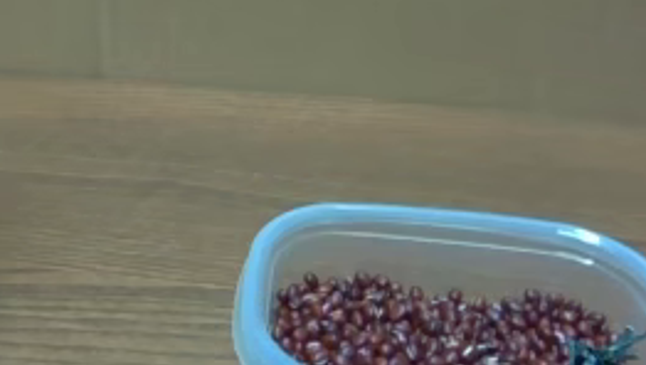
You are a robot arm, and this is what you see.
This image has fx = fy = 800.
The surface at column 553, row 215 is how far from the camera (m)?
Maybe 0.507m.
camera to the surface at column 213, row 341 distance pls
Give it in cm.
The camera is 37.9cm from the surface at column 213, row 341.
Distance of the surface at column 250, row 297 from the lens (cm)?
29.4cm or so.
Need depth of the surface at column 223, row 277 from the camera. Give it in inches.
16.6in, roughly.
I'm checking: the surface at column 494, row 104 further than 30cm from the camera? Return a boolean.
True
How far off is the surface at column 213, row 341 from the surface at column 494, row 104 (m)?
Roughly 0.338m in a straight line.
